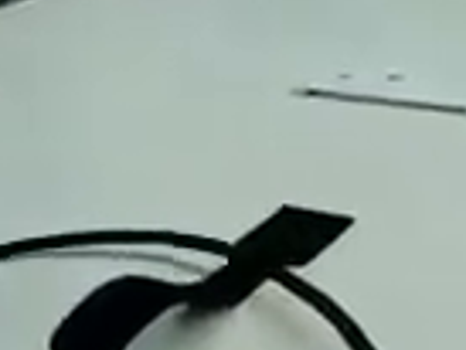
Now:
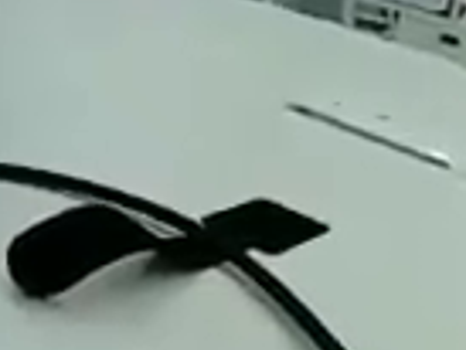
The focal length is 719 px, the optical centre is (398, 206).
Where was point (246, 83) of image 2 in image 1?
[253, 77]
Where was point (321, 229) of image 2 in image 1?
[346, 222]
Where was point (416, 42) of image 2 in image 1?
out of view
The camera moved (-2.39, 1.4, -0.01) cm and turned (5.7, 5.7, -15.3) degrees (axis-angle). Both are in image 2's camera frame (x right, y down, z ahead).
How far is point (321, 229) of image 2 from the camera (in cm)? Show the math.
Same point in image 1: (346, 222)
Lens distortion: small
Without the rotation = (346, 222) rotated by (-5.7, -5.7, 15.3) degrees = (262, 270)
Shift in x = 262 - 321 = -59 px
Pixels from centre = 262 - 398 = -136 px
Depth = (focal length * move right - pixels from centre * move ahead) / shift = (719 * (-2.39) - (-136) * (-0.01)) / (-59) = (-1718.41 - 1.36) / (-59) = -1719.77 / (-59) = 29.1 cm
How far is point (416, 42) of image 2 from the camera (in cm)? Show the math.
Same point in image 1: out of view, so can't triangulate
Depth ~ 239.1 cm
